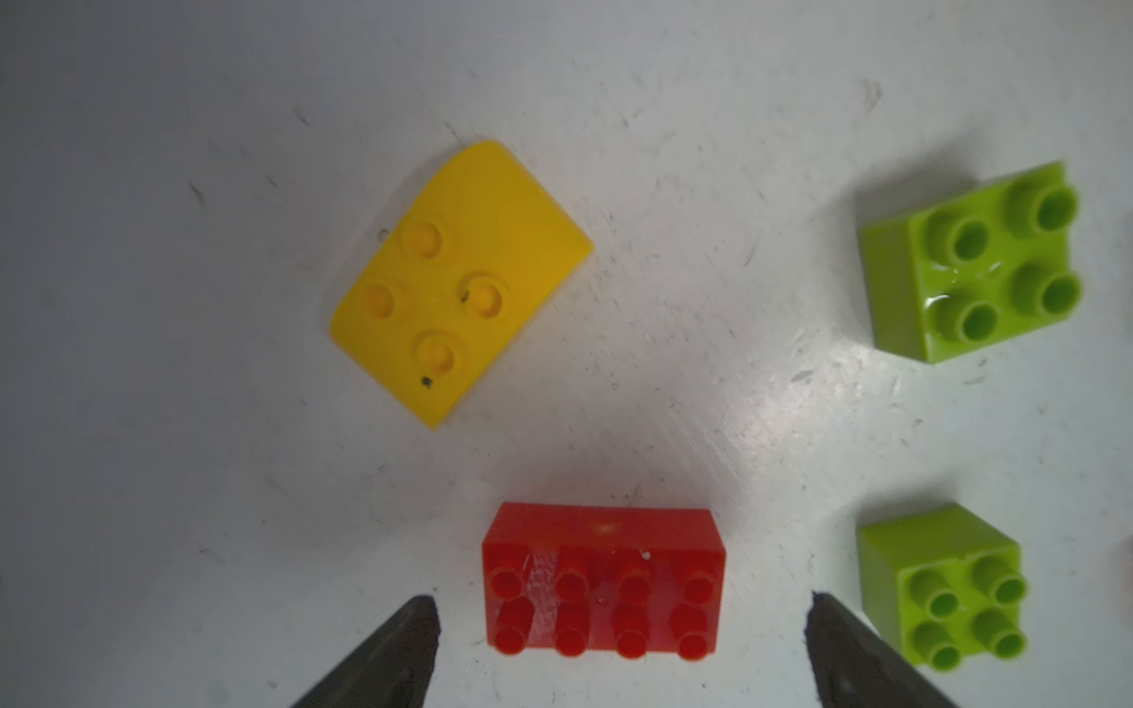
Give the true size of the lego at 485,244 along its longest axis. Give it in cm.
=> 5.7 cm
